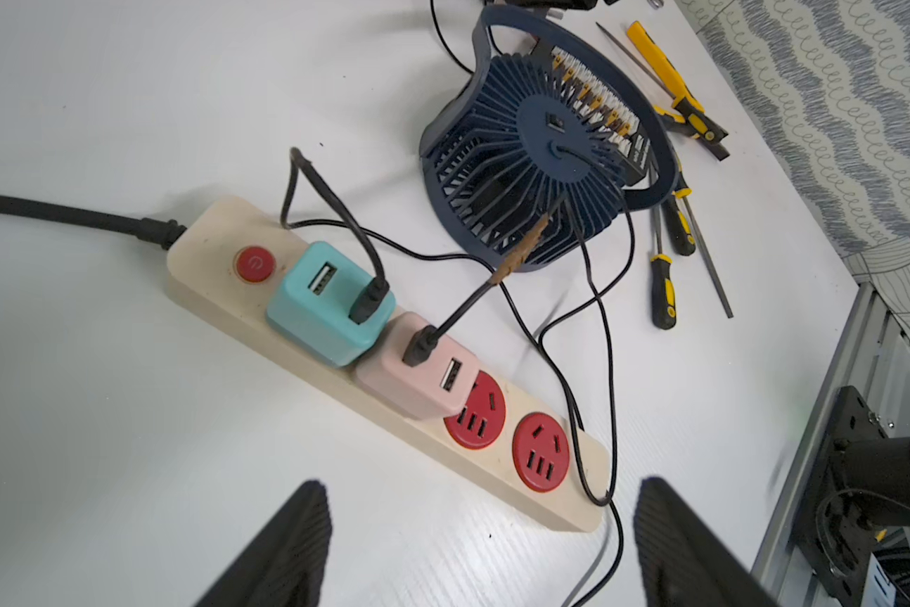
1. Fingertips to the plugged pink adapter @ [423, 373]: how far, in millimetres? Return JSON.
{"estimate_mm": 95}
2. How far laterally do the gripper fingers have to travel to be aligned with the teal adapter @ [329, 300], in millimetres? Return JSON. Count right as positive.
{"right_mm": -58}
3. Approach-axis distance from fingertips to the teal adapter @ [329, 300], please. In millimetres, please. Return JSON.
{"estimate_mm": 86}
